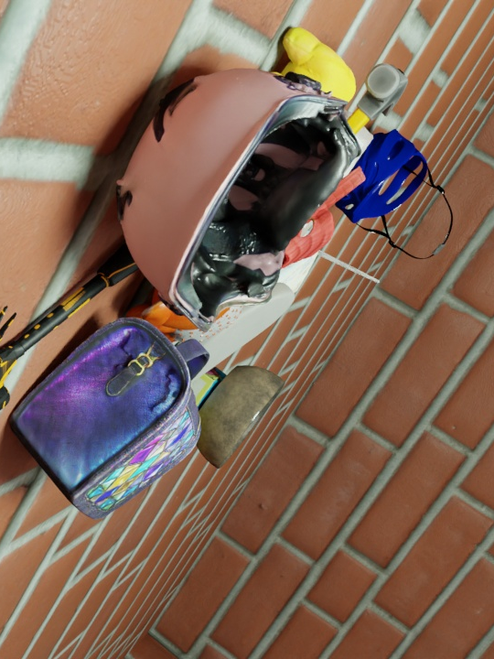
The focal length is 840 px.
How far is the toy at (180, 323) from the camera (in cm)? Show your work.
Endpoints: (142, 294), (236, 317)
True size ≈ 10.9 cm
Size in the image = sqrt((236 - 142)^2 + (317 - 294)^2) = 97 px
Distance = focal length * true size / size in the image = 840 * 10.9 / 97 = 94.4 cm
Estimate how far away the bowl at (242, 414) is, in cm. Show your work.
Endpoints: (272, 372), (206, 460)
True size ≈ 16.2 cm
Size in the image = sqrt((272 - 206)^2 + (460 - 372)^2) = 110 px
Distance = focal length * true size / size in the image = 840 * 16.2 / 110 = 123.7 cm
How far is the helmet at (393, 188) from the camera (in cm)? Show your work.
Endpoints: (355, 165), (453, 225)
True size ≈ 19.0 cm
Size in the image = sqrt((453 - 355)^2 + (225 - 165)^2) = 115 px
Distance = focal length * true size / size in the image = 840 * 19.0 / 115 = 138.8 cm
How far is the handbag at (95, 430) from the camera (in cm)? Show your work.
Endpoints: (46, 474), (200, 345)
True size ≈ 22.3 cm
Size in the image = sqrt((200 - 46)^2 + (474 - 345)^2) = 201 px
Distance = focal length * true size / size in the image = 840 * 22.3 / 201 = 93.2 cm
